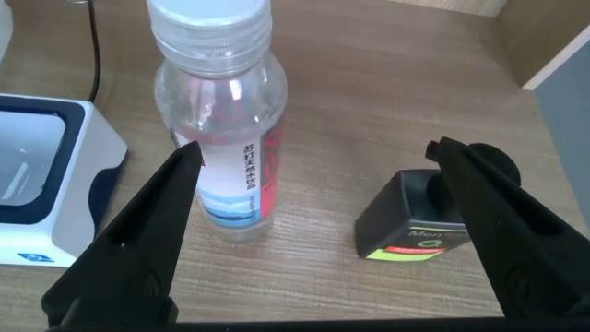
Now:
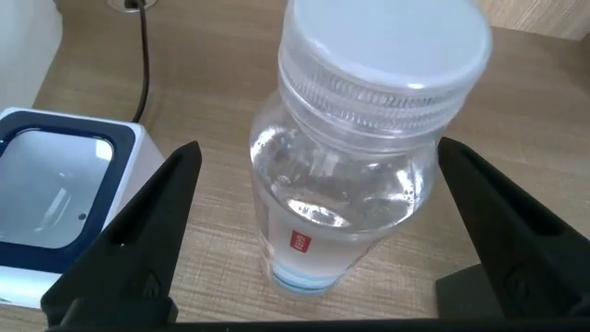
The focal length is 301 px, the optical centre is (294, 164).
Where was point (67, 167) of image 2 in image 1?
[25, 140]
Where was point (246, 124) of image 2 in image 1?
hidden
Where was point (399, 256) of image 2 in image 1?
[326, 204]
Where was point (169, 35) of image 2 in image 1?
[119, 25]
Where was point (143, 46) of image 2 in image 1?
[94, 36]
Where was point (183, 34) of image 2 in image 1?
[133, 23]
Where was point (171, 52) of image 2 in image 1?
[122, 40]
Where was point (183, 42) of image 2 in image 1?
[133, 31]
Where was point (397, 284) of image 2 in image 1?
[323, 226]
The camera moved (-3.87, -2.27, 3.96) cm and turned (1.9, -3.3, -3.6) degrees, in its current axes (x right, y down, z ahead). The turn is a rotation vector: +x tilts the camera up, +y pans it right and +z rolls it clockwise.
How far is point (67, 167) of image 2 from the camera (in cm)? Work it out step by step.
Same point in image 1: (25, 140)
Lens distortion: small
With the camera's turn undone = (25, 140) rotated by (-1.9, 3.3, 3.6) degrees = (57, 135)
Disparity in y = 135 - 167 = -32 px
Pixels from centre = 135 - 164 = -29 px
Depth = (focal length * move down - pixels from centre * move ahead) / disparity = (301 * (-2.27) - (-29) * 3.96) / (-32) = (-683.27 - (-114.84)) / (-32) = -568.43 / (-32) = 17.8 cm
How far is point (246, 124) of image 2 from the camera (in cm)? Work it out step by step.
Same point in image 1: hidden, so can't triangulate
Depth ≈ 27.8 cm
